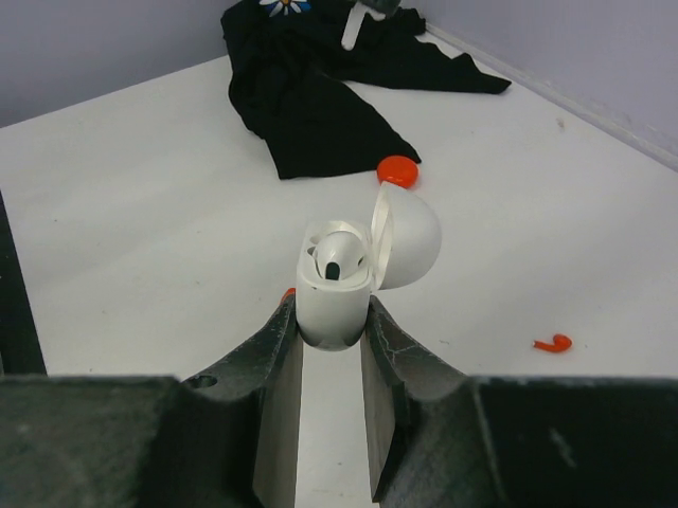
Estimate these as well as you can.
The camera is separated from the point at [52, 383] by 0.03 m.
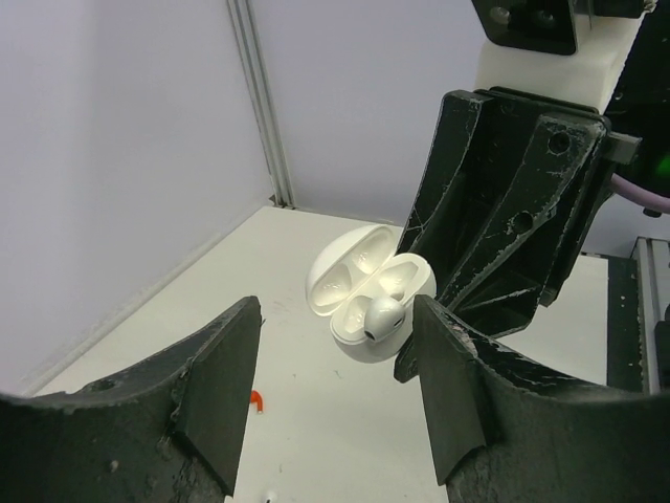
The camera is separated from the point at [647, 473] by 0.04 m.
